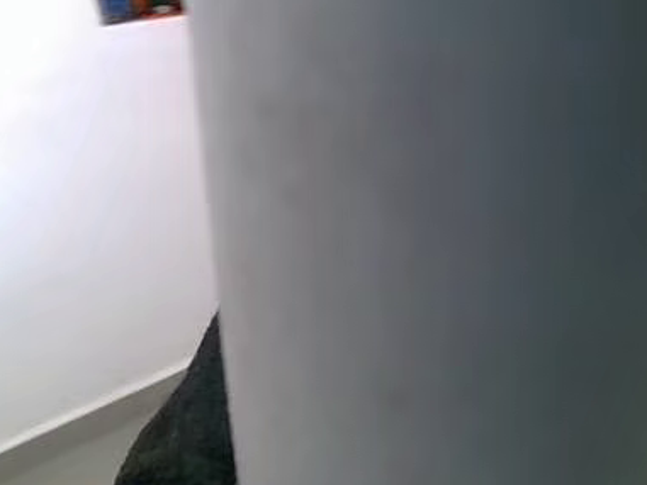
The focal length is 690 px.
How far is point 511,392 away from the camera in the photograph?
0.05m

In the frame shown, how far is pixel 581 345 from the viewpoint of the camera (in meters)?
0.05

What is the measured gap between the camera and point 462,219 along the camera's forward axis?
0.160ft

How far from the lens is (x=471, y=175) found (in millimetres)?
48

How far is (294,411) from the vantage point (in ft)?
0.20

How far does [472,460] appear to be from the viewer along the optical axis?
5.5 centimetres

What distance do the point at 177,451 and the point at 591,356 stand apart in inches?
1.59

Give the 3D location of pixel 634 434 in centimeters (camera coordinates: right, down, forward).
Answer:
(2.4, 1.5, 5.2)

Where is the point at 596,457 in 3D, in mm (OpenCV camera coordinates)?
(21, 17, 52)

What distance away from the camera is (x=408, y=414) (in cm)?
5.4

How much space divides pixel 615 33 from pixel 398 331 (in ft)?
0.09

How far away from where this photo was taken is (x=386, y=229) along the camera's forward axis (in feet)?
0.17

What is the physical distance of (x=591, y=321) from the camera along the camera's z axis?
0.05 m

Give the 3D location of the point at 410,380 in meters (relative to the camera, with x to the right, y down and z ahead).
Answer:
(0.007, 0.011, 0.054)

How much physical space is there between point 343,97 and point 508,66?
1.2cm
